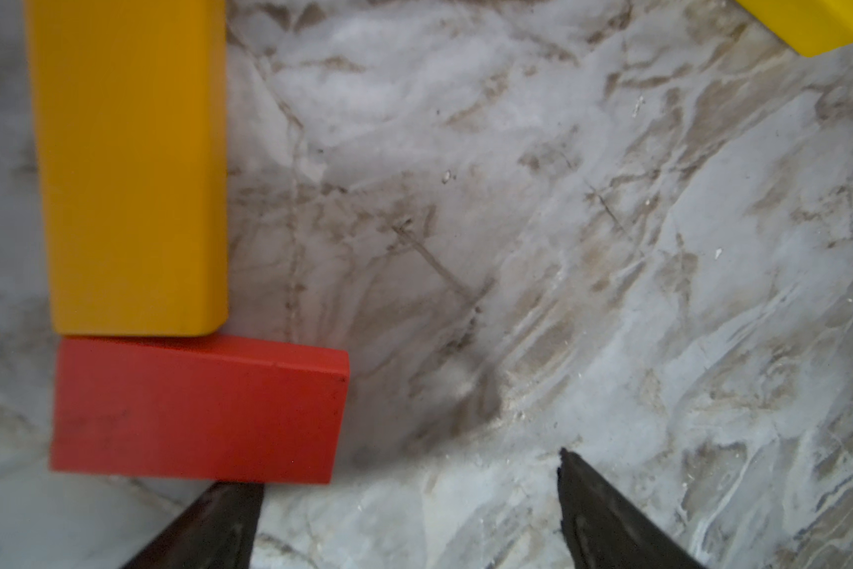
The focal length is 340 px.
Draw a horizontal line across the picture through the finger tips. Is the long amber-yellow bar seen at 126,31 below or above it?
above
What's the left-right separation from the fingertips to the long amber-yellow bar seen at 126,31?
left: 54 mm
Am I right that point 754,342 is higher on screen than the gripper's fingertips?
yes
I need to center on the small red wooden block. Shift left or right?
left
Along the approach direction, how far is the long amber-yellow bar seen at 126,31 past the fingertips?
15 mm
